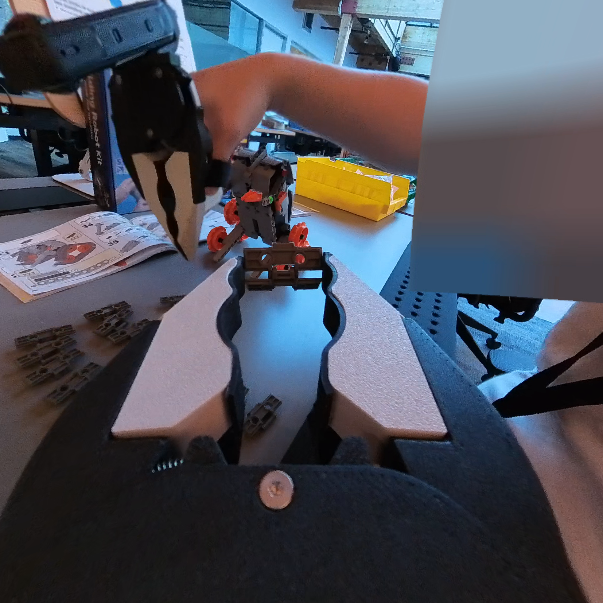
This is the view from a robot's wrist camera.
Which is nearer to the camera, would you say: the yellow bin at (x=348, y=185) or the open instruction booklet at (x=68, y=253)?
open instruction booklet
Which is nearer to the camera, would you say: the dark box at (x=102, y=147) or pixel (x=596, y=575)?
pixel (x=596, y=575)
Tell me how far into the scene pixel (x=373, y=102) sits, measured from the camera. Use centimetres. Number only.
28.5
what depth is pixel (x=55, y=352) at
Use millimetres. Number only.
222
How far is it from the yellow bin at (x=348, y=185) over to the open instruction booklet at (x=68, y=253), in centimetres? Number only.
64.6
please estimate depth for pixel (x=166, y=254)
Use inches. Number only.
15.6
